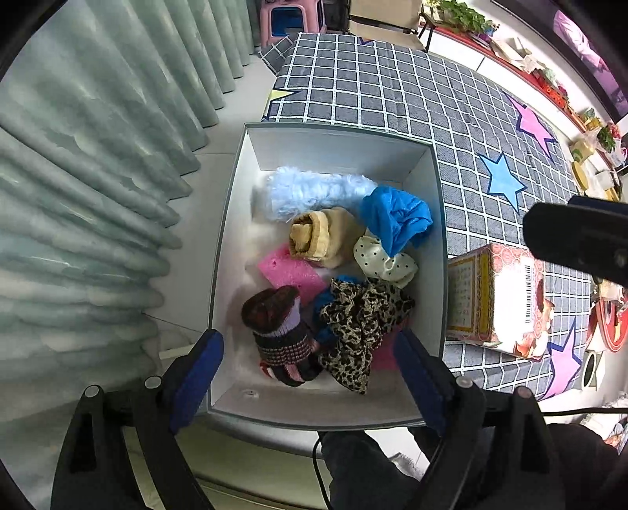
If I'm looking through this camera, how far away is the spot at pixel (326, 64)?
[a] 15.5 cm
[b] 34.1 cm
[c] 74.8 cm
b
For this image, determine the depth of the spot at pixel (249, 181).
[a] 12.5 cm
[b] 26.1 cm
b
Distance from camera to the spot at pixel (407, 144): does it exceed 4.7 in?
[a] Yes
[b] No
a
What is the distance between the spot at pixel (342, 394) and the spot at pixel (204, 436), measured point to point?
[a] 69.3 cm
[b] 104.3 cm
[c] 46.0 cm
a
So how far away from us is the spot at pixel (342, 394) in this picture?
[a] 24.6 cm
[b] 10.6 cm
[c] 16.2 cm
a
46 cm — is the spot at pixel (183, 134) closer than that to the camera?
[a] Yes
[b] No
b
